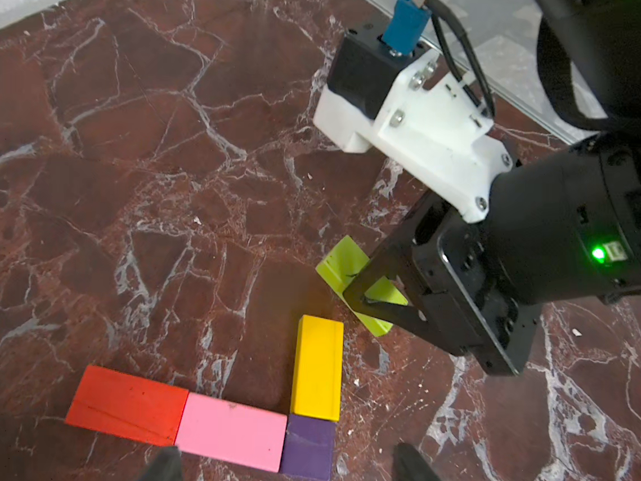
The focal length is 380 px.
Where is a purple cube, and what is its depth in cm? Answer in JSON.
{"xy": [309, 449], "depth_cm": 22.2}
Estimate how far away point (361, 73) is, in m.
0.163
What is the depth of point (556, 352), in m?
0.301
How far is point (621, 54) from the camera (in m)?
0.094
